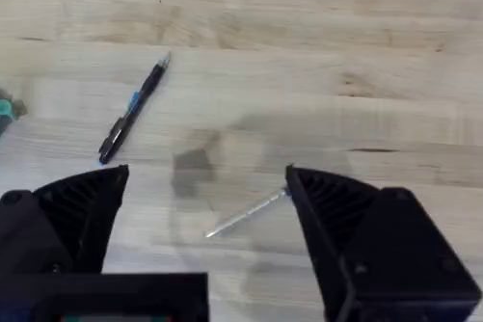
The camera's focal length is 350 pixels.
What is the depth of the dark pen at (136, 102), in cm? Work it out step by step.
Actual size: about 14.0 cm
Edge pixels: (100, 162), (165, 56)
Size in pixels = sqrt((165 - 100)^2 + (162 - 56)^2) = 124 px
Distance = focal length * actual size / size in pixels = 350 * 14.0 / 124 = 39.5 cm
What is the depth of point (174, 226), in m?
0.40
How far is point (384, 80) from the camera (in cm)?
39.0
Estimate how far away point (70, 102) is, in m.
0.41
